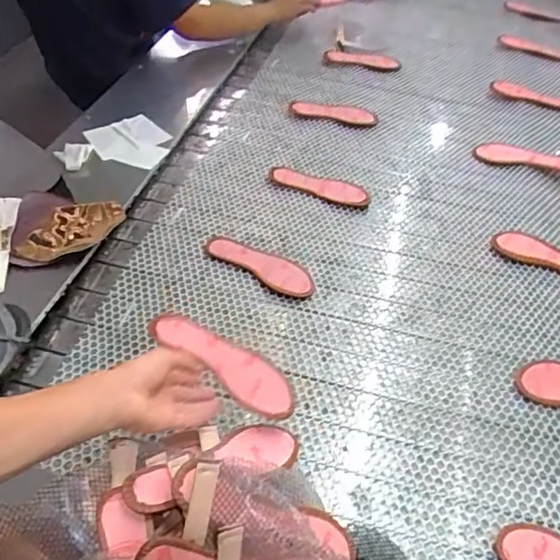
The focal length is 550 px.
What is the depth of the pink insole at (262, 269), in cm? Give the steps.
Edges: (206, 243), (314, 290)
Actual size ~ 21.9 cm
Size in pixels = sqrt((314 - 206)**2 + (290 - 243)**2) = 118 px
Distance from the camera = focal length * actual size / size in pixels = 550 * 21.9 / 118 = 102.1 cm
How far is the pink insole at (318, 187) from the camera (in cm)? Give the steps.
Edges: (268, 175), (369, 199)
Actual size ~ 22.4 cm
Size in pixels = sqrt((369 - 268)**2 + (199 - 175)**2) = 104 px
Distance from the camera = focal length * actual size / size in pixels = 550 * 22.4 / 104 = 118.5 cm
